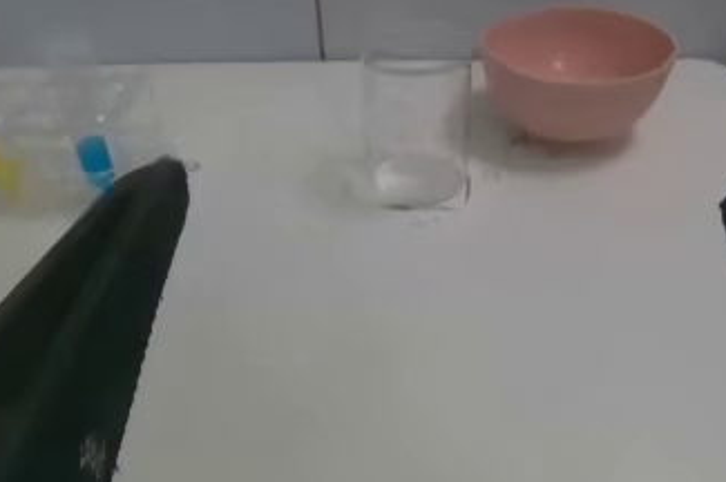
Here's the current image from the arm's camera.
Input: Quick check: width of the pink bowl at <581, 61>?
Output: Approx. 5.0 inches
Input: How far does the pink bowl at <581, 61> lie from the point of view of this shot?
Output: Approx. 24.3 inches
